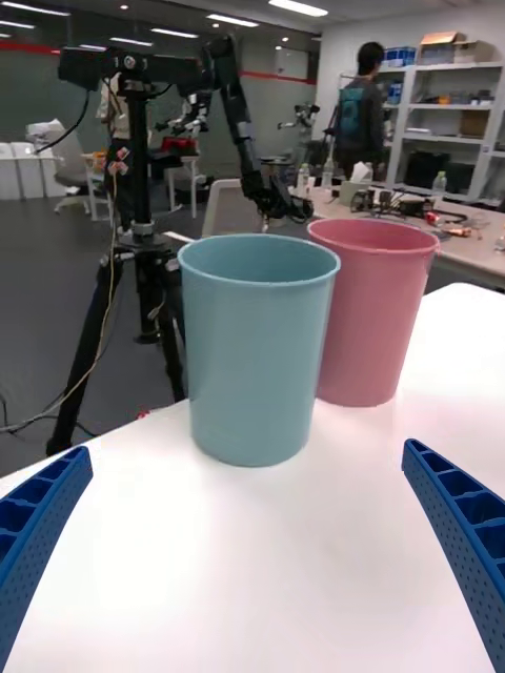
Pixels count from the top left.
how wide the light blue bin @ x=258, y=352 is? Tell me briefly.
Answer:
For the light blue bin @ x=258, y=352, the width is 14.1 cm.
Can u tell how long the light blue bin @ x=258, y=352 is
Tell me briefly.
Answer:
The actual length of the light blue bin @ x=258, y=352 is close to 26.9 cm.
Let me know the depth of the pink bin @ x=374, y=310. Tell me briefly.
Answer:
The pink bin @ x=374, y=310 has a depth from the camera of 49.0 cm.
